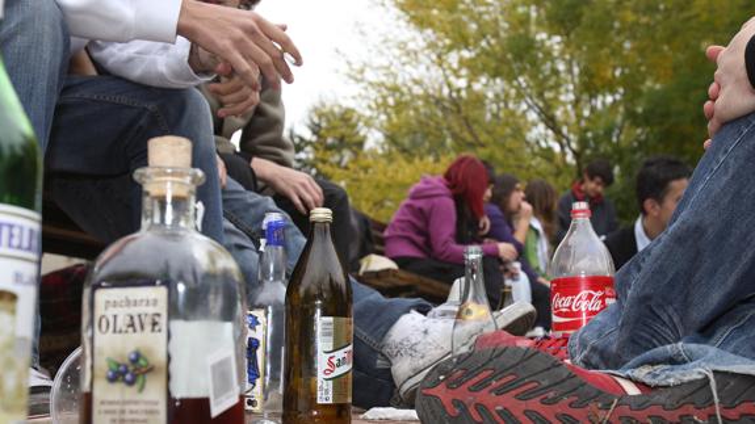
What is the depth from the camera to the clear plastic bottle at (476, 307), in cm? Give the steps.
Edge pixels: (479, 245), (462, 352)
Physical span across the line of sight: about 32.2 cm
Span in the image = sqrt((479 - 462)^2 + (352 - 245)^2) = 108 px
Focal length: about 1040 px
Distance from the camera = focal length * physical span / span in the image = 1040 * 32.2 / 108 = 310.1 cm
